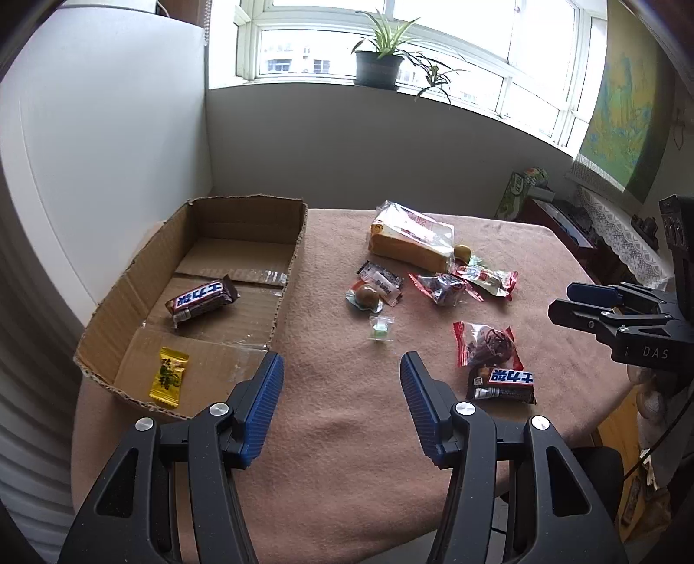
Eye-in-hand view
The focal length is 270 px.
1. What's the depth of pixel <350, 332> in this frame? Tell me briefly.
Pixel <350, 332> lies at roughly 25.8 centimeters from the camera.
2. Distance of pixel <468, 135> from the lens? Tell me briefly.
From the lens, pixel <468, 135> is about 73.7 centimeters away.
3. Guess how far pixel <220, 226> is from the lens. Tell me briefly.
The z-distance from the camera to pixel <220, 226> is 32.5 centimeters.
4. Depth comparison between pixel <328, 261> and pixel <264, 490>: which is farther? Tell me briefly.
Of pixel <328, 261> and pixel <264, 490>, the one sitting further away is pixel <328, 261>.
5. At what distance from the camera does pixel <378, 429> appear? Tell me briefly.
In this image, the depth of pixel <378, 429> is roughly 19.0 centimeters.
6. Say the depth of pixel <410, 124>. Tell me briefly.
Pixel <410, 124> appears at a camera distance of 69.9 centimeters.
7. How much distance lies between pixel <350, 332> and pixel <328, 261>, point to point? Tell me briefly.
The Euclidean distance from pixel <350, 332> to pixel <328, 261> measures 10.4 centimeters.
